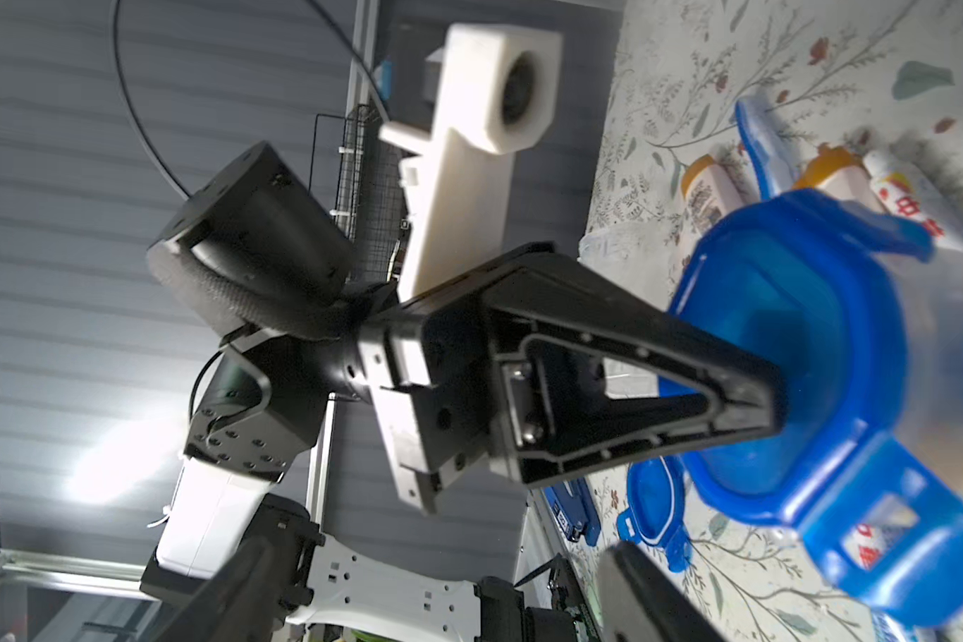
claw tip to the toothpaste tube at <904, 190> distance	273 mm.
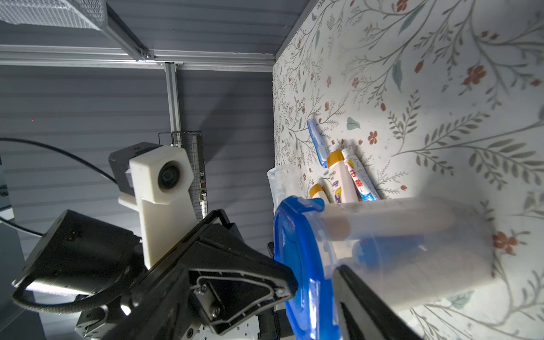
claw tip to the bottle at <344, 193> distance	213 mm.
